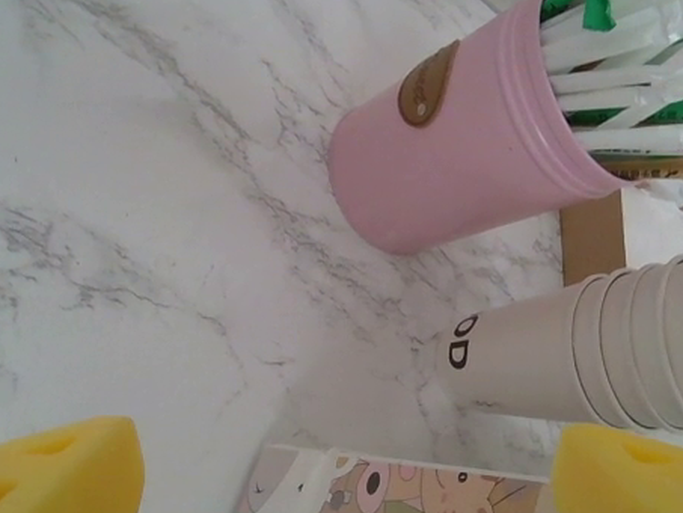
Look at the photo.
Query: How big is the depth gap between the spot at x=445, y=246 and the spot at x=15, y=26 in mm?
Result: 147 millimetres
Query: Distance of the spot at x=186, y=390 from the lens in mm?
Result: 288 millimetres
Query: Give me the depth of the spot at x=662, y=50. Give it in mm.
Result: 222 millimetres
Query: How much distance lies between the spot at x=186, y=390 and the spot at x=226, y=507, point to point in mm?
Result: 62 millimetres
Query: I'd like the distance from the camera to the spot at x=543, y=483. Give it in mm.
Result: 170 millimetres
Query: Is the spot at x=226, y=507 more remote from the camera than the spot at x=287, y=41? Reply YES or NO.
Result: NO
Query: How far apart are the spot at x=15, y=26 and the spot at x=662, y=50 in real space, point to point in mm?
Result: 281 millimetres
